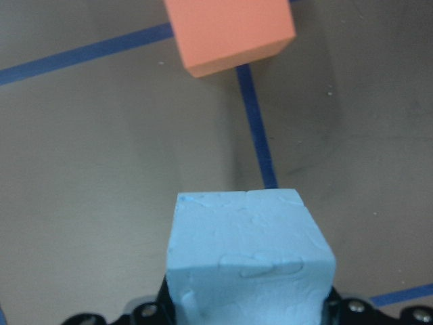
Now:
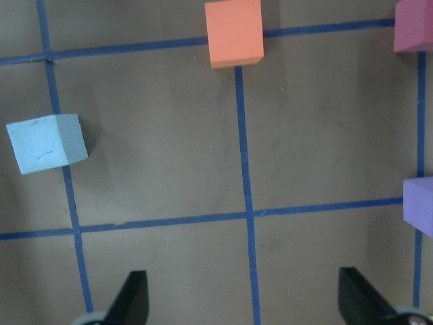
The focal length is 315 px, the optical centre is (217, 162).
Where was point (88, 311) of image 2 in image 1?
out of view
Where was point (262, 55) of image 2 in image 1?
[292, 36]
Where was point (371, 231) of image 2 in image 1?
out of view
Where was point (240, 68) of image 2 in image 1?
[247, 68]
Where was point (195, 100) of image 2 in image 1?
[176, 139]
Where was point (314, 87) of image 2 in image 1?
[388, 81]
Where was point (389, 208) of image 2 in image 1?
out of view
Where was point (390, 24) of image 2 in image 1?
out of view
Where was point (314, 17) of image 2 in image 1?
out of view
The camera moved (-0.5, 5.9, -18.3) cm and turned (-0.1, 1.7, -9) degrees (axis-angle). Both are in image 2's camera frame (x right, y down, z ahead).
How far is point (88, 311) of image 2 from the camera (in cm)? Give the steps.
Match in image 1: out of view, so can't triangulate
Depth by eye ≈ 46.1 cm
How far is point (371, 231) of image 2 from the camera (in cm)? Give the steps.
Match in image 1: out of view, so can't triangulate
Depth by eye ≈ 43.7 cm
